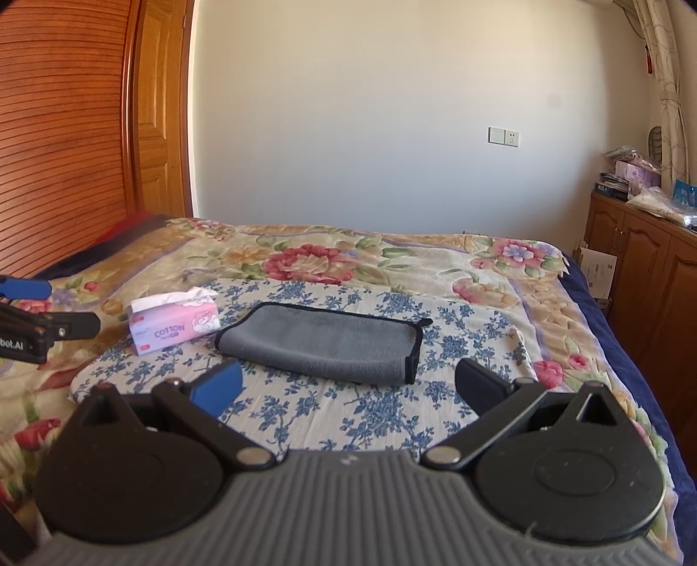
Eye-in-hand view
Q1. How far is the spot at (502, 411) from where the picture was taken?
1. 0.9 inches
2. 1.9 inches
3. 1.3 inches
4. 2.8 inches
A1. 4.

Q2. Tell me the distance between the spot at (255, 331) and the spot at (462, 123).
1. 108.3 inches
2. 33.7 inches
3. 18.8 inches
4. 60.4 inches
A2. 4.

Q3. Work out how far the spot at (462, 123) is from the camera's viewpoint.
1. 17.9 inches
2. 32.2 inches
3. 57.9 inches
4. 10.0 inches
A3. 3.

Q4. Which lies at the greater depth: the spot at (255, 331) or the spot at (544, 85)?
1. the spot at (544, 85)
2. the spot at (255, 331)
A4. 1.

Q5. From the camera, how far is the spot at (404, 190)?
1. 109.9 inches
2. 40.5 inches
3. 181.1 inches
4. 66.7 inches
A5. 4.

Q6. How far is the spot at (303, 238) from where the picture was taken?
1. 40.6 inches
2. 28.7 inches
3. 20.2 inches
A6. 1.

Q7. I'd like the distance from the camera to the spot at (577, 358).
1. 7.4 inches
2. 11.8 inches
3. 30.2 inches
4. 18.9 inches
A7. 4.

